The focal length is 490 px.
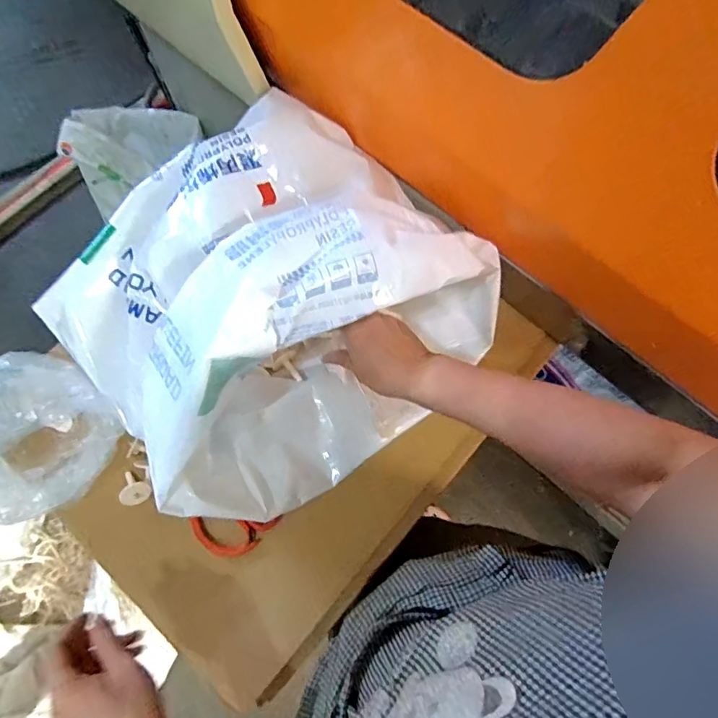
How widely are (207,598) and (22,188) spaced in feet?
5.602

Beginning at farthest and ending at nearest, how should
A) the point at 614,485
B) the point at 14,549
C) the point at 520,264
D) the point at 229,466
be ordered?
the point at 14,549 > the point at 520,264 > the point at 229,466 > the point at 614,485

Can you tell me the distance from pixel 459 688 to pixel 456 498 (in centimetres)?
100.3

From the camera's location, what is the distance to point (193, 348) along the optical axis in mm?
412

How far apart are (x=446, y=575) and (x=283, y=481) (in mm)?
195

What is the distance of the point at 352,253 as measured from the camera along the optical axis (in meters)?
0.428

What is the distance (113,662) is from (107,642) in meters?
0.023

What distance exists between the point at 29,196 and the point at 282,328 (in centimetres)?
167.1

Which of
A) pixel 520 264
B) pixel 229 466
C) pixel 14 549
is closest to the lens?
pixel 229 466

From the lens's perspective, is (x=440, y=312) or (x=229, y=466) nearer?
(x=229, y=466)

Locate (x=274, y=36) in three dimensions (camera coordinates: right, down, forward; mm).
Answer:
(-95, -364, 555)

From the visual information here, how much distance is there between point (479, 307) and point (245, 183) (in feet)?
0.987

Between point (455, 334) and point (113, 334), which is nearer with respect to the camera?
point (113, 334)

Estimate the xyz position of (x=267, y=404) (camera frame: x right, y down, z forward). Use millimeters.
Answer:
(-103, 51, 556)

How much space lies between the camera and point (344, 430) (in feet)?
1.899

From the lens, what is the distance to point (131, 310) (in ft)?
1.736

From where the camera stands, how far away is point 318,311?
431mm

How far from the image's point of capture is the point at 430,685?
285 millimetres

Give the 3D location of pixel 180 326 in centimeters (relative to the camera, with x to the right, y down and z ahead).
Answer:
(-15.8, -2.8, 43.4)

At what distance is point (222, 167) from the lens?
50.9 centimetres

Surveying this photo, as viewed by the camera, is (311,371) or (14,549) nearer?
(311,371)

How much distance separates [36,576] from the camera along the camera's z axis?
1.114m

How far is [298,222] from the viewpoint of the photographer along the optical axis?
0.445 metres
